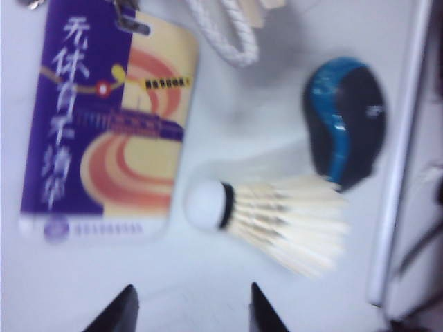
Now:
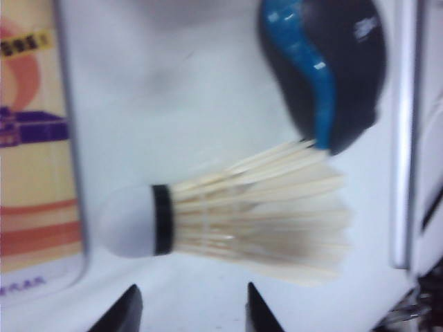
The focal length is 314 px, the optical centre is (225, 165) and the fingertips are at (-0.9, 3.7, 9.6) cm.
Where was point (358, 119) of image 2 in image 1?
[359, 170]
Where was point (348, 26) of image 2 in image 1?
[363, 107]
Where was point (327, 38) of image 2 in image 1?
[348, 111]
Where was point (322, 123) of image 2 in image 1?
[336, 167]
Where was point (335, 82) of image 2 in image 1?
[349, 142]
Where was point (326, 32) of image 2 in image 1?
[348, 108]
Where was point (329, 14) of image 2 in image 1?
[352, 97]
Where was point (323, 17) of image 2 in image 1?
[348, 98]
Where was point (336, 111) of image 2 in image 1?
[346, 161]
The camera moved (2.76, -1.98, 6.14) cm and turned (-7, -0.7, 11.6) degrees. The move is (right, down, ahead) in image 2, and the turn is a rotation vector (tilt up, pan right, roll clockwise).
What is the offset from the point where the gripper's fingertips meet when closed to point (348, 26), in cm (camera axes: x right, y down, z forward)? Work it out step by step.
In image 1: (363, 107)
Lens distortion: small, but there's too little parallax to triangulate reliably
Estimated depth ≈ 12.8 cm
Right of the camera = (x − centre x) × depth / focal length = (348 − 225) × 12.8 / 314 = 5.0 cm
Down from the camera = (y − centre y) × depth / focal length = (26 − 165) × 12.8 / 314 = -5.7 cm
From the fingertips = (right, down, depth) − fingertips = (5.0, -5.7, 12.8) − (-0.9, 3.7, 9.6) = (5.9, -9.4, 3.2) cm
If I closed now, would that point be between the fingertips? no
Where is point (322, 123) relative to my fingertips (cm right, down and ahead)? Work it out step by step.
In image 1: (336, 167)
Lens distortion: small
With the camera's turn undone = (336, 167) rotated by (7, 0.7, -11.6) degrees = (336, 105)
Disparity in y = 105 − 123 = -18 px
Pixels from centre = 105 − 165 = -60 px
Depth = (focal length × move down − pixels from centre × move ahead) / disparity = (314 × (-1.98) − (-60) × 6.14) / (-18) = (-621.72 − (-368.4)) / (-18) = -253.32 / (-18) = 14.1 cm
Right of the camera = (x − centre x) × depth / focal length = (322 − 225) × 14.1 / 314 = 4.4 cm
Down from the camera = (y − centre y) × depth / focal length = (123 − 165) × 14.1 / 314 = -1.9 cm
From the fingertips = (right, down, depth) − fingertips = (4.4, -1.9, 14.1) − (-0.9, 3.7, 9.6) = (5.3, -5.6, 4.5) cm
If I closed now, would that point be between the fingertips? no
